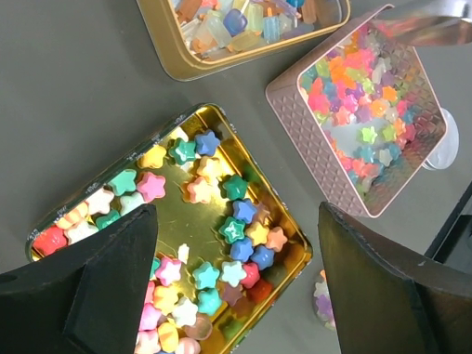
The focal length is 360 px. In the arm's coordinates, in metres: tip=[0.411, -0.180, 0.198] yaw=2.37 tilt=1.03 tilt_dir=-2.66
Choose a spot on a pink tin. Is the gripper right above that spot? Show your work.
Pink tin: at (305, 124)
Where the gripper would land: (142, 203)
Offset right in the image ≈ 0.146 m
Offset up in the image ≈ 0.074 m
Image right, in the arm's axes = (cos(yaw), sin(yaw)) = (cos(2.37), sin(2.37)) = (-0.717, 0.697)
Image up, in the arm's axes = (-sin(yaw), cos(yaw)) = (-0.697, -0.717)
Move = offset right × image right + offset up × image up = 0.146 × (-0.717, 0.697) + 0.074 × (-0.697, -0.717) = (-0.156, 0.049) m
New position = tip + move = (0.411, -0.180) + (-0.156, 0.049) = (0.255, -0.131) m
Distance to move = √((-0.156)² + 0.049²) = 0.164 m
Lined up (within 0.02 m)? 0.164 ≥ 0.02, so no
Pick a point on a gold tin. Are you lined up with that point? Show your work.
Gold tin: at (187, 223)
Where the gripper would land: (142, 203)
Offset right in the image ≈ 0.039 m
Offset up in the image ≈ -0.018 m
Image right, in the arm's axes = (cos(yaw), sin(yaw)) = (cos(2.37), sin(2.37)) = (-0.717, 0.697)
Image up, in the arm's axes = (-sin(yaw), cos(yaw)) = (-0.697, -0.717)
Move = offset right × image right + offset up × image up = 0.039 × (-0.717, 0.697) + (-0.018) × (-0.697, -0.717) = (-0.015, 0.040) m
New position = tip + move = (0.411, -0.180) + (-0.015, 0.040) = (0.396, -0.140) m
Distance to move = √((-0.015)² + 0.040²) = 0.043 m
Lined up (within 0.02 m)? 0.043 ≥ 0.02, so no
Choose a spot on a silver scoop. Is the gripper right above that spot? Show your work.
Silver scoop: at (449, 17)
Where the gripper would land: (142, 203)
Offset right in the image ≈ 0.238 m
Offset up in the image ≈ 0.162 m
Image right, in the arm's axes = (cos(yaw), sin(yaw)) = (cos(2.37), sin(2.37)) = (-0.717, 0.697)
Image up, in the arm's axes = (-sin(yaw), cos(yaw)) = (-0.697, -0.717)
Move = offset right × image right + offset up × image up = 0.238 × (-0.717, 0.697) + 0.162 × (-0.697, -0.717) = (-0.284, 0.050) m
New position = tip + move = (0.411, -0.180) + (-0.284, 0.050) = (0.127, -0.130) m
Distance to move = √((-0.284)² + 0.050²) = 0.288 m
Lined up (within 0.02 m)? 0.288 ≥ 0.02, so no
